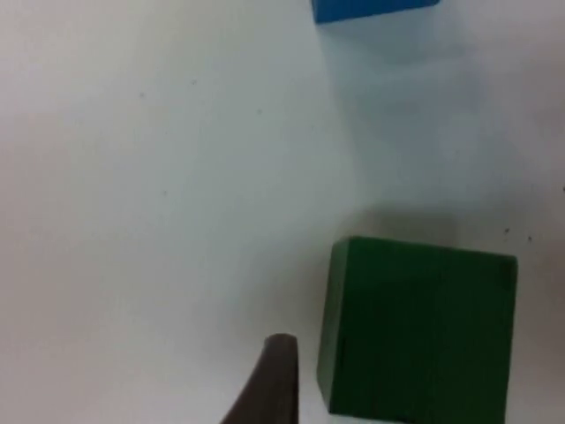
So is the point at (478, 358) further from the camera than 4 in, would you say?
yes
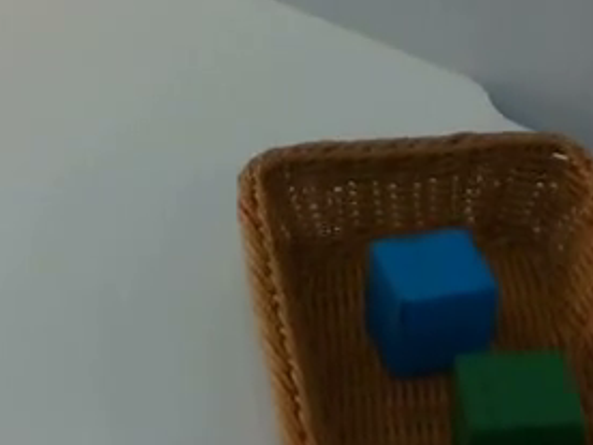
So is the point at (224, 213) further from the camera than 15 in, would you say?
yes
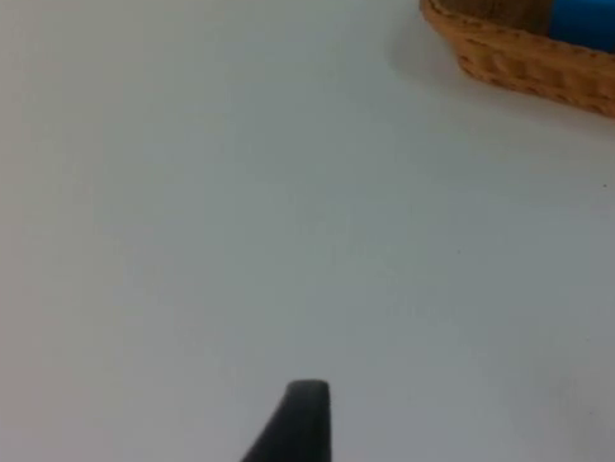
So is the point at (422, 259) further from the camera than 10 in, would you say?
yes
